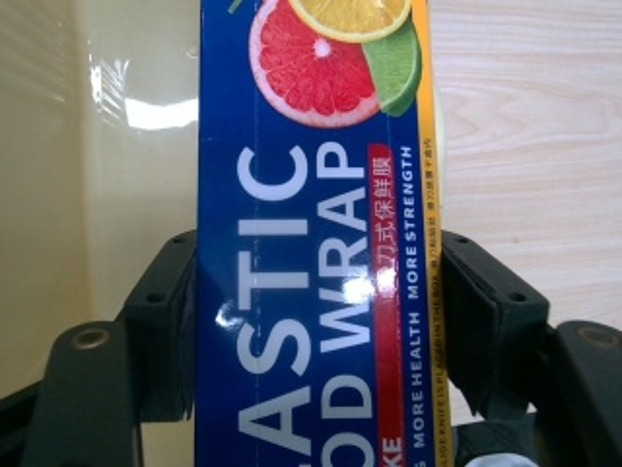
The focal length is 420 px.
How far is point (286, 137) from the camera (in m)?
0.090
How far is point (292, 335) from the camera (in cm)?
8.5
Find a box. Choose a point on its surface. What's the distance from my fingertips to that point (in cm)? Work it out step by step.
Where the fingertips would meet: pixel (310, 261), depth ≈ 11.4 cm
Box: pixel (313, 242), depth ≈ 8.7 cm
Ahead = object depth − fingertip depth = 8.7 − 11.4 = -2.7 cm
Right of the fingertips ≈ -0.1 cm
Down from the fingertips ≈ -0.6 cm
Straight-line distance = √(ahead² + right² + down²) = √((-2.7)² + (-0.1)² + (-0.6)²) = 2.8 cm
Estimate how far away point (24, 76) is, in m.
0.185
